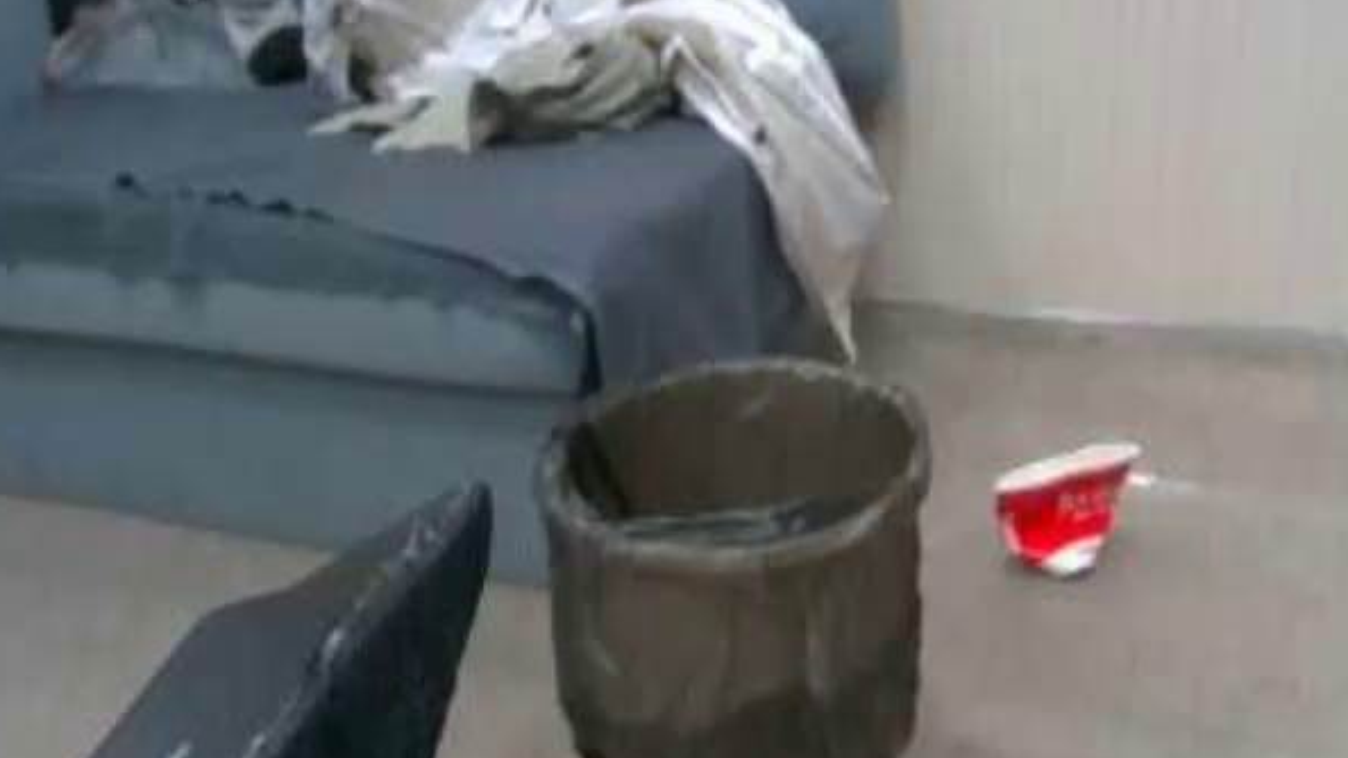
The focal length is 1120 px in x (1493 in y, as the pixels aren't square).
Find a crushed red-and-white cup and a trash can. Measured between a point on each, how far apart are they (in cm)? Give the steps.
Crushed red-and-white cup: at (1063, 498), depth: about 107.3 cm
Trash can: at (768, 747), depth: about 64.4 cm
Difference across the image: about 28.7 cm
Depth difference = 107.3 - 64.4 = 42.9 cm
Distance = sqrt(difference across the image^2 + depth difference^2) = sqrt(28.7^2 + 42.9^2) = 51.6 cm
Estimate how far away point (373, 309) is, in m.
1.049
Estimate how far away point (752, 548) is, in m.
0.602
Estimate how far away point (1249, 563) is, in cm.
108.9
